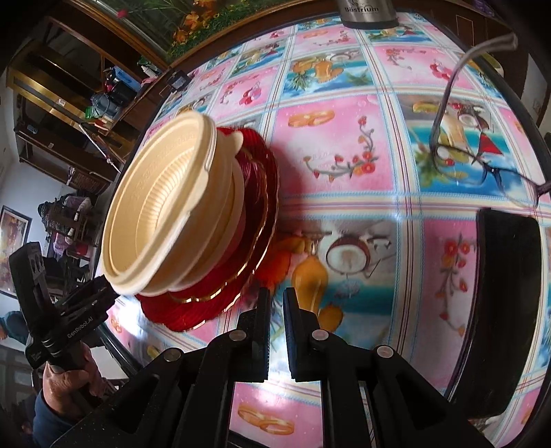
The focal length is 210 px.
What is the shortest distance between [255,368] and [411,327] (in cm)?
11.3

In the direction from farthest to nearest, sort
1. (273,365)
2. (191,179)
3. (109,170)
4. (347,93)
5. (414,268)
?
(109,170) → (347,93) → (273,365) → (414,268) → (191,179)

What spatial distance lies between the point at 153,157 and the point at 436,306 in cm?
27.3

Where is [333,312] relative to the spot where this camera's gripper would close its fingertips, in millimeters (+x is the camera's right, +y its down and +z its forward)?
(43, 18, 14)

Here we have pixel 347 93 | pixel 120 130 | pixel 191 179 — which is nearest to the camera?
pixel 191 179

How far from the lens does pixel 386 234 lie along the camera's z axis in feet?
0.460

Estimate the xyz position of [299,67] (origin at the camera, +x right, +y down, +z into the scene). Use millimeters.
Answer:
(43, -268, 252)

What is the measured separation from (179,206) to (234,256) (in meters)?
0.070

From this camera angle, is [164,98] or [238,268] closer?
[238,268]

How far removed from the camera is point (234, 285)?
14.9 cm

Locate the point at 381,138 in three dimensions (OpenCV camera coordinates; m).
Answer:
(0.101, -0.092, 0.161)

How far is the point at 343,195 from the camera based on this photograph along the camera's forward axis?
165 mm

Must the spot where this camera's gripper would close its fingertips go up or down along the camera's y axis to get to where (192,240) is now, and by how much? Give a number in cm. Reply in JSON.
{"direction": "up", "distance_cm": 3.5}

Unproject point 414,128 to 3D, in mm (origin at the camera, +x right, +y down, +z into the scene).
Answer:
(135, -104, 147)

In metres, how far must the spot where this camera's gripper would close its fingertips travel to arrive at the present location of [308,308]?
0.039

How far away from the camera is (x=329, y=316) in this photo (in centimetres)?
14.3

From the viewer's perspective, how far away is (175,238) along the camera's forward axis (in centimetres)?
9.5

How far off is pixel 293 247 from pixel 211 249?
0.229 ft

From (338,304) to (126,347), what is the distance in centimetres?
32.7

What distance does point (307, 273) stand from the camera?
16.1 cm

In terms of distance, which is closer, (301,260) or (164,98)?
(301,260)

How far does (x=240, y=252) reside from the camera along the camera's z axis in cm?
15.6

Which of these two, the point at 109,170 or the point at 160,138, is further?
the point at 109,170

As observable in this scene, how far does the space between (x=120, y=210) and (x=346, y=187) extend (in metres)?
0.215

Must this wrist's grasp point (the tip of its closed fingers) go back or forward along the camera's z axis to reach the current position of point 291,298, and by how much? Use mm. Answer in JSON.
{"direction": "back", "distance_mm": 20}

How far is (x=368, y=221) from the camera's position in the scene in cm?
15.0

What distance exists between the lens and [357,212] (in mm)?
156
